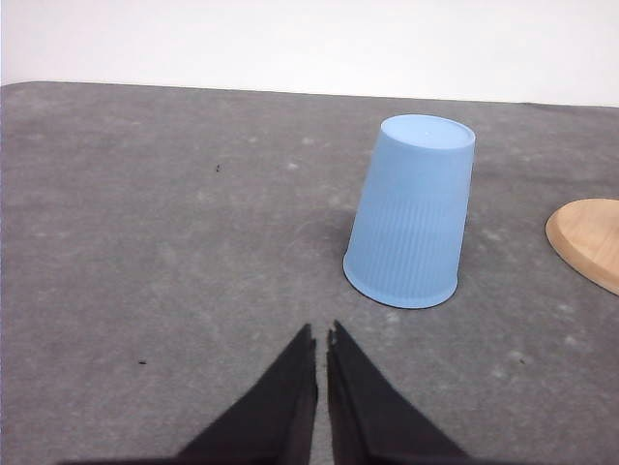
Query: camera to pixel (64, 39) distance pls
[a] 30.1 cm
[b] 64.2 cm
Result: [b]
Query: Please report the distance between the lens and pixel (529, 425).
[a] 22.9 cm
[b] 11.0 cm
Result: [a]
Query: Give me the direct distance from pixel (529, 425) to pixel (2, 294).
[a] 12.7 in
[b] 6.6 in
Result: [a]
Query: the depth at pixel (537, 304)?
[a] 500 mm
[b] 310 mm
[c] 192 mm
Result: [b]
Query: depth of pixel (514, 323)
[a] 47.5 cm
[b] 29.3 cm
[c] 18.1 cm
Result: [b]
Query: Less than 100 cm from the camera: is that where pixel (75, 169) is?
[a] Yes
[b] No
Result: [a]
